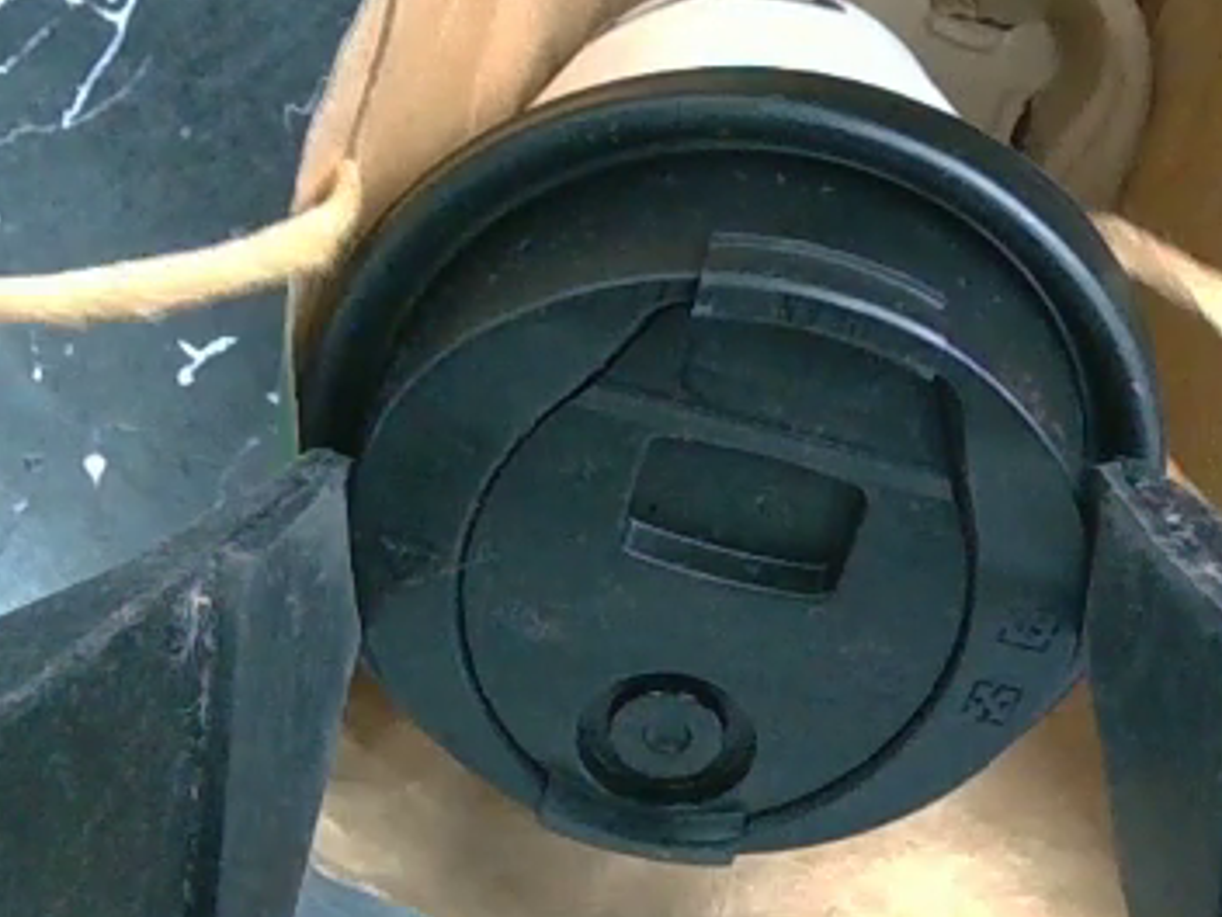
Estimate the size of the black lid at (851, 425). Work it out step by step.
True size ≈ 7.5 cm
Edge pixels: (357, 566), (1141, 343)
Size in pixels = √((1141 - 357)² + (566 - 343)²) = 815 px
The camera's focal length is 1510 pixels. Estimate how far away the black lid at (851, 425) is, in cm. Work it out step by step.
Distance = focal length · true size / size in pixels = 1510 · 7.5 / 815 = 13.9 cm
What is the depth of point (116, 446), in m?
0.352
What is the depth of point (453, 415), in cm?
13.1
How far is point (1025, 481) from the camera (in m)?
0.132
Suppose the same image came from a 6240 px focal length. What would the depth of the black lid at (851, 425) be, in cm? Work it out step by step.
Distance = focal length · true size / size in pixels = 6240 · 7.5 / 815 = 57.4 cm
